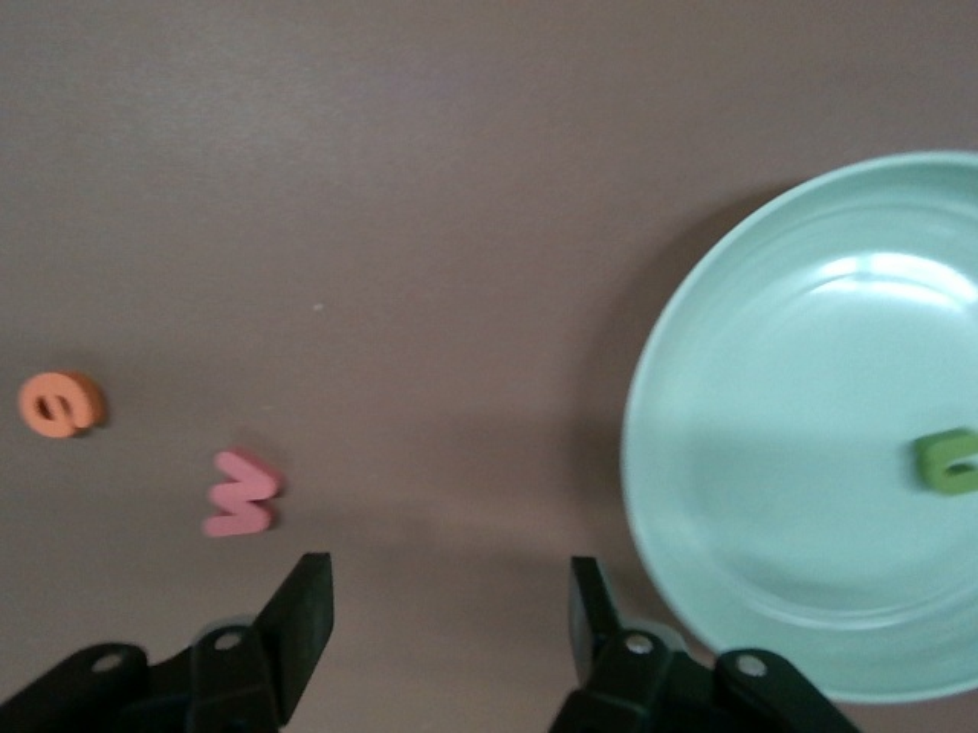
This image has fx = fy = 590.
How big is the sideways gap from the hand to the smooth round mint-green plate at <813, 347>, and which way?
Right 132mm
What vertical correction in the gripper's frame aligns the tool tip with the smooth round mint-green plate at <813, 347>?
Up 61mm
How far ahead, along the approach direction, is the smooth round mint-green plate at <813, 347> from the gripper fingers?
~63mm
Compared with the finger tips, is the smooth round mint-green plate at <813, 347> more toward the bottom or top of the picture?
Top
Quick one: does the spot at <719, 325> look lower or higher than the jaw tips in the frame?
Higher
